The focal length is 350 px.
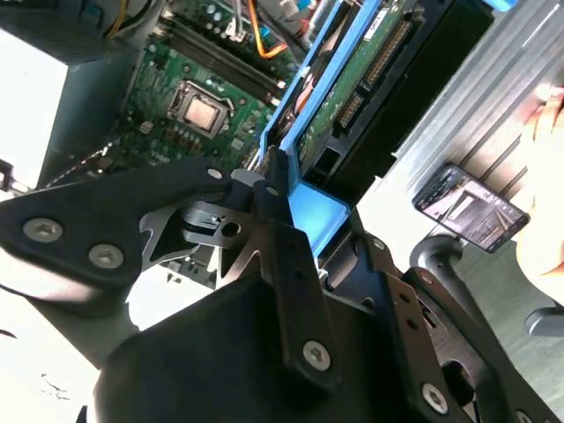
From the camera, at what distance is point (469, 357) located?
0.303 ft

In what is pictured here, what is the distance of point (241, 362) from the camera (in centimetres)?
6.3

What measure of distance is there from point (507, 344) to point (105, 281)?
87.09 inches

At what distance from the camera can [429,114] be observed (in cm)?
44.1

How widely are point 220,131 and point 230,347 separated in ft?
1.327

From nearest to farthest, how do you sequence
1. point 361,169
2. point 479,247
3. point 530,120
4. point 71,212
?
point 71,212 → point 361,169 → point 530,120 → point 479,247

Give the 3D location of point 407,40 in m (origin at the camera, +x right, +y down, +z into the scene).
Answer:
(0.039, -0.052, 0.107)

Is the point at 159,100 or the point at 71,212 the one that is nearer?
the point at 71,212

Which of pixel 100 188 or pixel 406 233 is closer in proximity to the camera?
pixel 100 188

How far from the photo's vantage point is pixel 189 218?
10.3 centimetres

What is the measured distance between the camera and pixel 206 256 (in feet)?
1.391

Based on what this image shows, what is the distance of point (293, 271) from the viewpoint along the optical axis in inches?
3.20

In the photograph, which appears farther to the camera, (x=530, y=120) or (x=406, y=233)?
(x=406, y=233)

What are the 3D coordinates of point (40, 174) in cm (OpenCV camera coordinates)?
(-22.8, -3.4, 32.8)

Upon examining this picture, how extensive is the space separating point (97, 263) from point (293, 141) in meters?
0.113

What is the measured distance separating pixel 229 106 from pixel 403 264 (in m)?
0.356

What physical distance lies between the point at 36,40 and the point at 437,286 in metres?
0.345

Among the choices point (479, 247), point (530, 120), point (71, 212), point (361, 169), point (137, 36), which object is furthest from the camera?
point (479, 247)

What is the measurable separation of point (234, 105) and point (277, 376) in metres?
0.403

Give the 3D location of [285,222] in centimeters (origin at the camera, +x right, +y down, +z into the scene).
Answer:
(0.2, 0.4, 10.4)

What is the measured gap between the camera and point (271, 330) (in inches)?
2.72

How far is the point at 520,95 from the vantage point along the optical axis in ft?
1.397

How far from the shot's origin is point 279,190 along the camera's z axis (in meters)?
0.120
